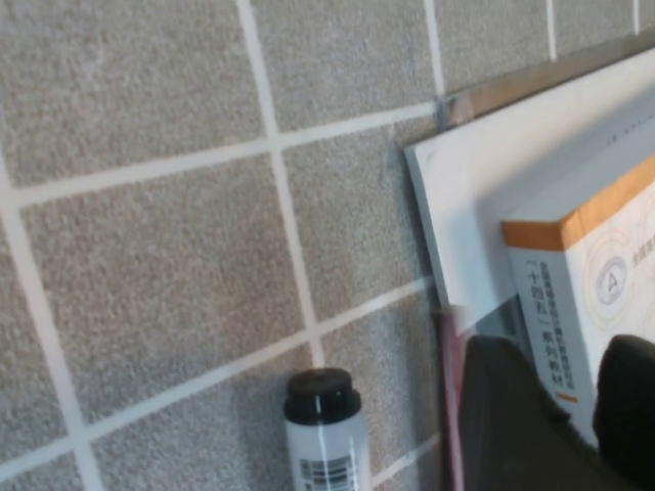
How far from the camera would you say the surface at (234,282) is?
The surface at (234,282) sits about 12 centimeters away.

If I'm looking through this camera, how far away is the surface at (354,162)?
The camera is 13 centimeters from the surface at (354,162).

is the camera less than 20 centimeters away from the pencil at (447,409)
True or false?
True.

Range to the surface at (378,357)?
It's about 14 centimeters away.

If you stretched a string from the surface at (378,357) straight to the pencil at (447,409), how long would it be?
~3 centimeters

